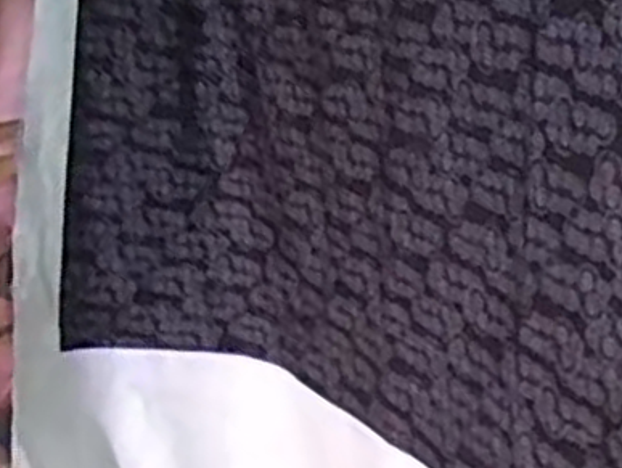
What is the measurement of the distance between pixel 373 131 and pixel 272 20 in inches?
7.45

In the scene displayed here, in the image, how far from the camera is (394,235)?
1.026m

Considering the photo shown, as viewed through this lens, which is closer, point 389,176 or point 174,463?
point 389,176

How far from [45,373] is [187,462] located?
20.2 centimetres

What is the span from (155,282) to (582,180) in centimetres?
63.3

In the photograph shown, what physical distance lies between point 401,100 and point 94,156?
0.399 metres

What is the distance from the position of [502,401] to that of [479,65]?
0.272 metres

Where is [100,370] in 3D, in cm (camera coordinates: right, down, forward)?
(-24.4, 15.9, 128.5)

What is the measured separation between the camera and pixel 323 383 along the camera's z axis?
1214 mm

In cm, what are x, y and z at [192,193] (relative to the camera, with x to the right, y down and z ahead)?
(-13.7, -4.6, 128.7)

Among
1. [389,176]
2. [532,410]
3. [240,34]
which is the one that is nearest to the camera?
[532,410]

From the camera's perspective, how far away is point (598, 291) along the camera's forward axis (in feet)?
2.613

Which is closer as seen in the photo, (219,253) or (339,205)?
(339,205)

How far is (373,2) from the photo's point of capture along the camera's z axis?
3.293 ft

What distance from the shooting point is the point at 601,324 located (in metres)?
0.798

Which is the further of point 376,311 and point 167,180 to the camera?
point 167,180

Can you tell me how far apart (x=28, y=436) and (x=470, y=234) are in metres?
0.588

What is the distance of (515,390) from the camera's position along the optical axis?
0.907 m

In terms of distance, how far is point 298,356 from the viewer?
1261 mm

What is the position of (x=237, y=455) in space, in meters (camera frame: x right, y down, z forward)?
(-0.088, 0.265, 1.330)

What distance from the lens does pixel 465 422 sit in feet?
3.200

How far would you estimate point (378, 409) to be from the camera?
43.37 inches

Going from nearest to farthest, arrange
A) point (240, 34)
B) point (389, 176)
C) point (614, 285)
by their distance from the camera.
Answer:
point (614, 285), point (389, 176), point (240, 34)
